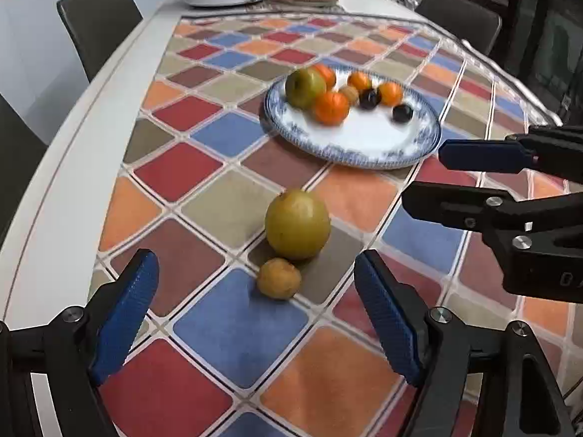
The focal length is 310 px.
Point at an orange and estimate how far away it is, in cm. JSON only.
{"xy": [330, 109], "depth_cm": 31.9}
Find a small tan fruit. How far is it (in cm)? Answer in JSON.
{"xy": [280, 278], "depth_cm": 18.5}
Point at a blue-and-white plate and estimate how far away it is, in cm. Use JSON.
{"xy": [369, 141], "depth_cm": 31.4}
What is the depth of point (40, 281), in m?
0.197
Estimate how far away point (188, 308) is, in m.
0.191
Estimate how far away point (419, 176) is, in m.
0.279
